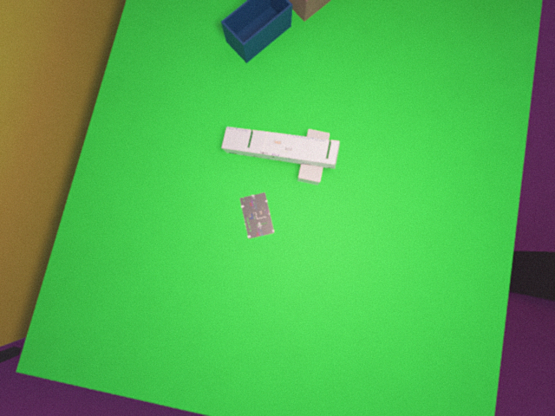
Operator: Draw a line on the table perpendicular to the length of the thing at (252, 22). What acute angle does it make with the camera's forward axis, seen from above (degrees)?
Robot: 42
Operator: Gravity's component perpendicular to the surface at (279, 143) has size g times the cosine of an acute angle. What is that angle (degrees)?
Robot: 12
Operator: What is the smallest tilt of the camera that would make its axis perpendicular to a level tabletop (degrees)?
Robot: 7
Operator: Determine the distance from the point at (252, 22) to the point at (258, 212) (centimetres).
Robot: 41.9
